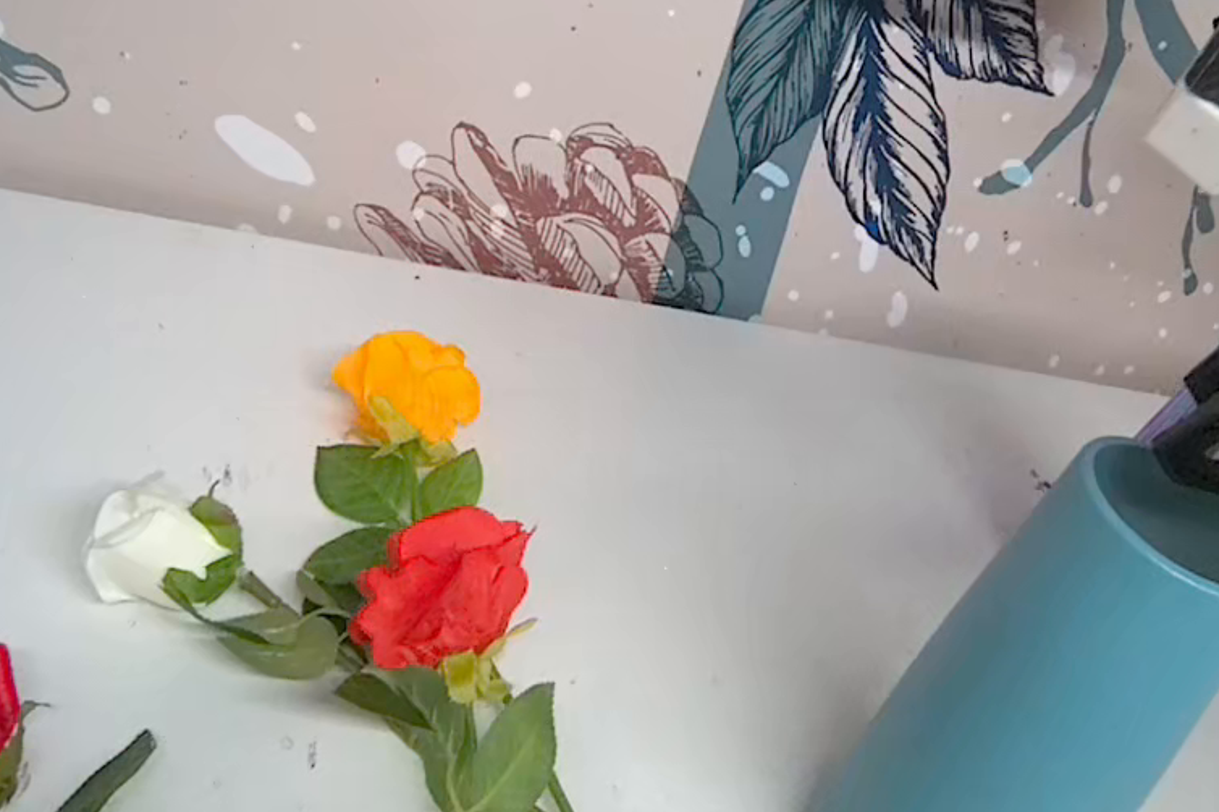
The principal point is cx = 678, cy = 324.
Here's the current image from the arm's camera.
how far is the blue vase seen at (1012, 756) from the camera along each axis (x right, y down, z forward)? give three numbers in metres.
(0.114, 0.141, 0.371)
